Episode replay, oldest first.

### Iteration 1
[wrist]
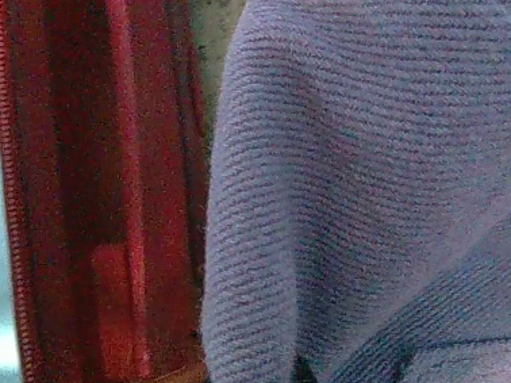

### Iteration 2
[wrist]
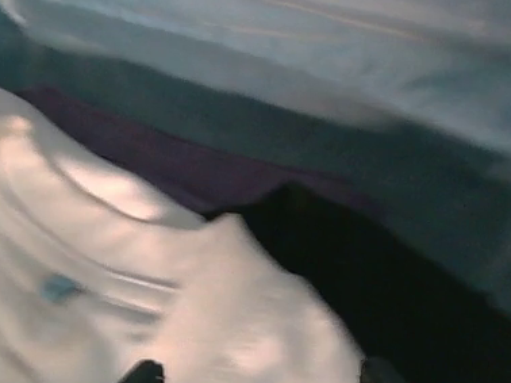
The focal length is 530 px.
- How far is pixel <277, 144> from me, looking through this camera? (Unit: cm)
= 28.8
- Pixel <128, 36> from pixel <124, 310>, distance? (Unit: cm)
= 15.5
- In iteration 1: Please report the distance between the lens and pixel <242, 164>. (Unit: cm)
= 8.9
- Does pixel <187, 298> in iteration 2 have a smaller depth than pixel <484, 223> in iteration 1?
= no
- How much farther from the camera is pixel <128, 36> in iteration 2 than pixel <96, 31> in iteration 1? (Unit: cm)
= 11.5
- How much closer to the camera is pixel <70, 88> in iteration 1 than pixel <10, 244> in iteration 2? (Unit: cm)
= 5.6
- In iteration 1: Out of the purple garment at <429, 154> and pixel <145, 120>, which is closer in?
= purple garment at <429, 154>
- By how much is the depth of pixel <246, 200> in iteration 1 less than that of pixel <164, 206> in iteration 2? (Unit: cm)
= 11.9
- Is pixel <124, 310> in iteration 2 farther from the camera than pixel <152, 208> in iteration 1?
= yes
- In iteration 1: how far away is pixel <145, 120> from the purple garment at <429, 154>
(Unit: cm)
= 9.7
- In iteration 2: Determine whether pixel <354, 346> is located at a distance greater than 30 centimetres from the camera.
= no
